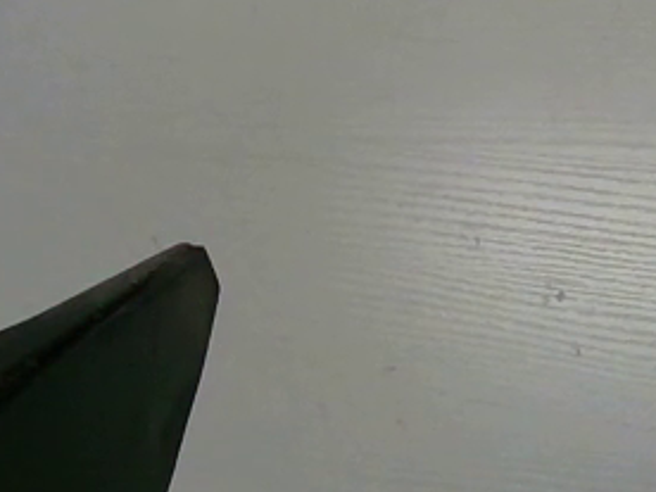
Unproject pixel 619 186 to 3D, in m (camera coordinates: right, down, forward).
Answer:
(0.116, -0.023, 0.360)

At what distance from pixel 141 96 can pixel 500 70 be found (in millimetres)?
177

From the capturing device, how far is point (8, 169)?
19.18 inches

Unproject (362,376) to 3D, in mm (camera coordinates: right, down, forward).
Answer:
(15, 53, 392)

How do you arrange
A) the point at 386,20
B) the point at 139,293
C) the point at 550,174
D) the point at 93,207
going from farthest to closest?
the point at 93,207, the point at 386,20, the point at 550,174, the point at 139,293

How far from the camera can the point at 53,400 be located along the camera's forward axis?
10.6cm

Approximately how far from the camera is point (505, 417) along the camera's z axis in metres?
0.36

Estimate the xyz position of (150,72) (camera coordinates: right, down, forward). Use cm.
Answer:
(-8.3, -8.4, 46.4)

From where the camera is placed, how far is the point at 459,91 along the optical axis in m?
0.40

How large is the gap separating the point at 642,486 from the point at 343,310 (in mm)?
140

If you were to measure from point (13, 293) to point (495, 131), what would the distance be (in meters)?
0.24

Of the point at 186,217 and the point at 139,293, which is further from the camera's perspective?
the point at 186,217

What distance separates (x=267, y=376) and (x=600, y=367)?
0.14m

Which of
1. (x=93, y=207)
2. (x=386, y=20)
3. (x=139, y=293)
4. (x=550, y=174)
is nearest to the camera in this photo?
(x=139, y=293)

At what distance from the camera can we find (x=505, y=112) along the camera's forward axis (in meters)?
0.39

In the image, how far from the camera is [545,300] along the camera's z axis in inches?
14.38

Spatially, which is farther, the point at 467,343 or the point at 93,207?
the point at 93,207

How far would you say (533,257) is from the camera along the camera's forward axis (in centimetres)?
37.0

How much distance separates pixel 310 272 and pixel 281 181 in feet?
0.14

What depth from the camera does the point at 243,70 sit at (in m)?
0.44

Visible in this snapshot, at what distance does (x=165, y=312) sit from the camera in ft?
0.45

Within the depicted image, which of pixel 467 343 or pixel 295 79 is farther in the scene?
pixel 295 79

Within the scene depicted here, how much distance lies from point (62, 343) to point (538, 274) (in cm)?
28.3
